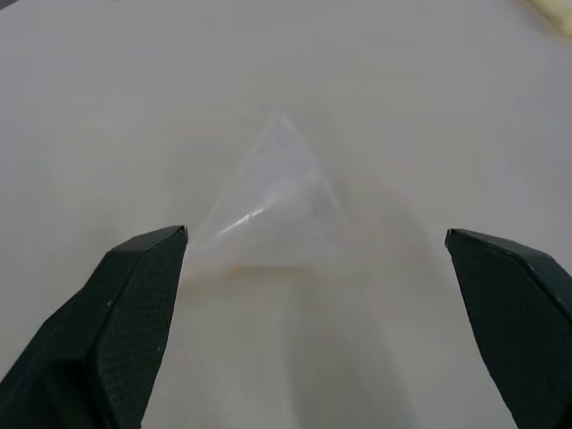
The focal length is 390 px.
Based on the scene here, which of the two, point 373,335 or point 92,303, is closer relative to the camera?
point 92,303

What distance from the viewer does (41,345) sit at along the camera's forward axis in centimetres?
5.7

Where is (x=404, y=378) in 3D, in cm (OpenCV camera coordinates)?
(3.4, 4.7, 10.9)

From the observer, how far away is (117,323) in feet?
0.21

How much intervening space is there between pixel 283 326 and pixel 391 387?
0.04 m

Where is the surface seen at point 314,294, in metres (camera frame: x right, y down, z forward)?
(0.009, 0.026, 0.126)

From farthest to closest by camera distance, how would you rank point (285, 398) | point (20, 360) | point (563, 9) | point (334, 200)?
point (563, 9) > point (334, 200) > point (285, 398) > point (20, 360)

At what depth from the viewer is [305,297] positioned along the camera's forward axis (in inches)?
4.92

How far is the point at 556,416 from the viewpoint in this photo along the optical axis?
6.1cm

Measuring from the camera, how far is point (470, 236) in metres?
0.09

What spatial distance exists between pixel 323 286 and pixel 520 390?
6.6 centimetres

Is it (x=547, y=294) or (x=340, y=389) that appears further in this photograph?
(x=340, y=389)

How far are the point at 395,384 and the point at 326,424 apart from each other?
2.2 centimetres

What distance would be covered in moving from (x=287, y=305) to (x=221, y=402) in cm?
3.5

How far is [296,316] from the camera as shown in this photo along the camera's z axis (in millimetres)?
121

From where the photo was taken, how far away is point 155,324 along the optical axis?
0.254 feet

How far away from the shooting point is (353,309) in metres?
0.12
